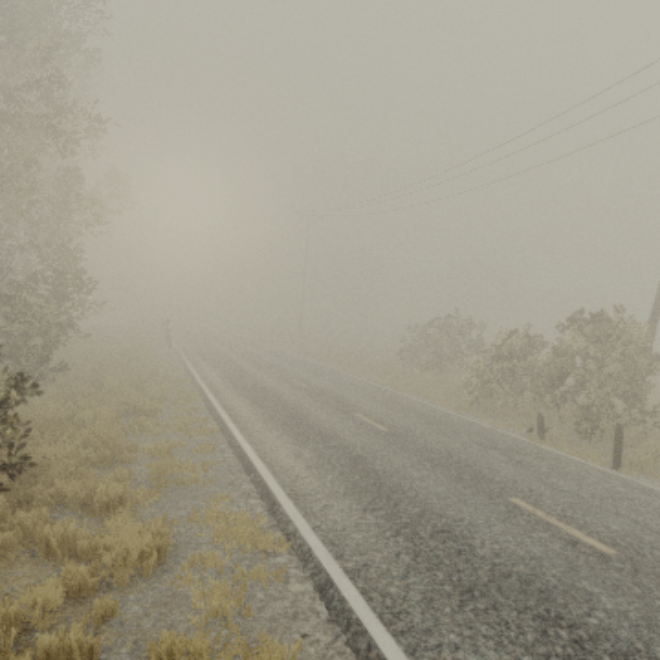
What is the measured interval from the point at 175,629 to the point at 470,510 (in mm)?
4846

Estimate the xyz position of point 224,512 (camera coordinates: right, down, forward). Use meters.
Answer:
(-1.54, 2.67, 8.58)

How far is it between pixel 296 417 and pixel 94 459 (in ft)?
19.3

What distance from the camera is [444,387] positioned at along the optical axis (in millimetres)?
25108

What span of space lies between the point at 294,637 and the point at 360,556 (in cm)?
170

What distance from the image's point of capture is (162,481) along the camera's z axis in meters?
10.4

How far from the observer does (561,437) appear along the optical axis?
1632cm

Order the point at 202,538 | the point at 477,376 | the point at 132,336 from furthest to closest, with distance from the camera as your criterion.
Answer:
the point at 132,336
the point at 477,376
the point at 202,538

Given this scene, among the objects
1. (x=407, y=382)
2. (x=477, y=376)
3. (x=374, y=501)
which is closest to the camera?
(x=374, y=501)

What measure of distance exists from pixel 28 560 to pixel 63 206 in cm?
1830

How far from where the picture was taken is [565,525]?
27.8ft

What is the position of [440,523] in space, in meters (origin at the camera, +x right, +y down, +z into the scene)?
(1.59, 2.78, 8.38)

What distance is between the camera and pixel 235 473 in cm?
1109

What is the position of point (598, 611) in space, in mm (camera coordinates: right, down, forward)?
(2779, 2917, 6028)

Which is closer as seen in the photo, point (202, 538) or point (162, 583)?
point (162, 583)

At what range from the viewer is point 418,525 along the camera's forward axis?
8294 millimetres

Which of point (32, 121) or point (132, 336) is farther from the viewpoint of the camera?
point (132, 336)

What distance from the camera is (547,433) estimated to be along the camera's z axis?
634 inches

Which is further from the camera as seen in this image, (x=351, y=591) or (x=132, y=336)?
(x=132, y=336)

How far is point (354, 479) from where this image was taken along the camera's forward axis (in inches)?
409

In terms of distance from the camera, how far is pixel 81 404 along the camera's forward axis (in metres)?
15.2
